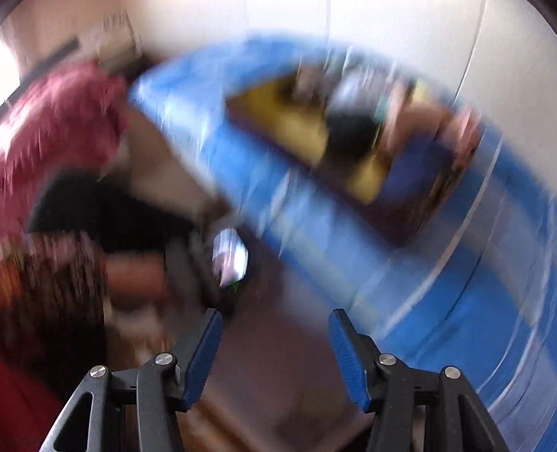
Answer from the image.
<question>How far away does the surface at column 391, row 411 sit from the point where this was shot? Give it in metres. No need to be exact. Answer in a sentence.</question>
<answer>The estimated depth of the surface at column 391, row 411 from the camera is 0.04 metres.</answer>
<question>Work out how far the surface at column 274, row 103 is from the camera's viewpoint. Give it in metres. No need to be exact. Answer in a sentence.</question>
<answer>The surface at column 274, row 103 sits 0.33 metres from the camera.</answer>
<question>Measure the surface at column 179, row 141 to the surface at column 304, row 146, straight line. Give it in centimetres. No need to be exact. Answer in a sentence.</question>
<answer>The distance separating the surface at column 179, row 141 and the surface at column 304, row 146 is roughly 20 centimetres.</answer>
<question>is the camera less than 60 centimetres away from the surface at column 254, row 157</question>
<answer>yep</answer>
